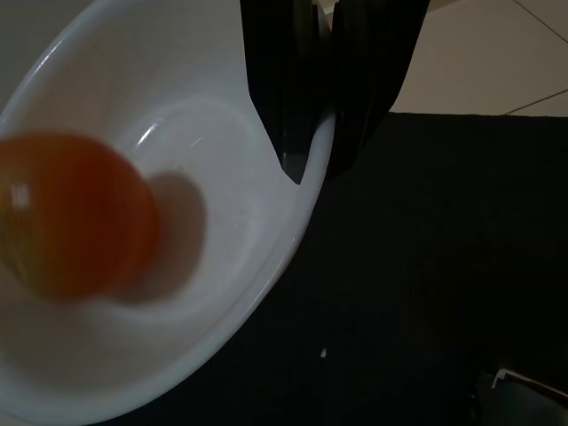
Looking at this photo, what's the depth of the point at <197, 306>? approximately 12.6 cm
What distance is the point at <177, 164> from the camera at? approximately 15.4 cm
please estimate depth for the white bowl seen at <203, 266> approximately 13.2 cm
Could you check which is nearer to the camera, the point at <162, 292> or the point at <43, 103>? the point at <162, 292>
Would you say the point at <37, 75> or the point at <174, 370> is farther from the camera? the point at <37, 75>
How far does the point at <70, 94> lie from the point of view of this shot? approximately 16.5 cm
